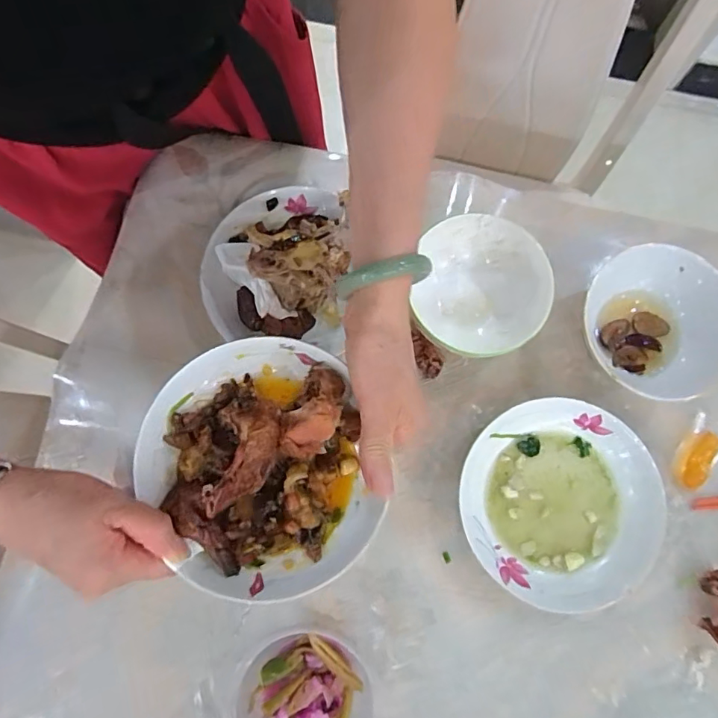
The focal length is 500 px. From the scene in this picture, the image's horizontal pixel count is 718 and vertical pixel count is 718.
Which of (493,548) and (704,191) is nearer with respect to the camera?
(493,548)

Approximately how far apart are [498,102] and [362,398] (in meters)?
0.634

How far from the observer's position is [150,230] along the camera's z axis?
50.4 cm

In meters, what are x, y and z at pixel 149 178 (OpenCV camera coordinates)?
(-0.216, -0.186, 0.516)

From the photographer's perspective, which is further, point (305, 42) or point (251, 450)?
point (305, 42)

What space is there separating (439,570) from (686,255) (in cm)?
34.9

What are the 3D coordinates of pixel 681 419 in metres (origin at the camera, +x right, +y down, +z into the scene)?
(0.299, 0.056, 0.465)

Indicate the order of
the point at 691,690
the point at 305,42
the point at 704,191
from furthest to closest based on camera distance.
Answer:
the point at 704,191
the point at 305,42
the point at 691,690

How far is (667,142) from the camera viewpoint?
56.32 inches

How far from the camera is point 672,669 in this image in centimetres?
42.3

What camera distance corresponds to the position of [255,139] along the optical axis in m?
0.528

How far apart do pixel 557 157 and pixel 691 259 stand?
43.4cm

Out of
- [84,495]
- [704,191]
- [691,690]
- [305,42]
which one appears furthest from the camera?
[704,191]

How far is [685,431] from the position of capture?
1.505ft

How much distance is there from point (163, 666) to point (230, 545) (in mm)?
188

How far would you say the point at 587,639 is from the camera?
0.428 meters

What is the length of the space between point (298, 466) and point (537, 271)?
0.883ft

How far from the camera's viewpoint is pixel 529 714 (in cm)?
41.6

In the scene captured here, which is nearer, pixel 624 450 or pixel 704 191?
pixel 624 450

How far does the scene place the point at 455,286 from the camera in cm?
48.6

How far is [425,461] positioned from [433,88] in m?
0.299

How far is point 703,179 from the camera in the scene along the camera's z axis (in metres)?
1.389

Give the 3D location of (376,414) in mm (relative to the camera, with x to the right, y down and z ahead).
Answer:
(11, 34, 311)
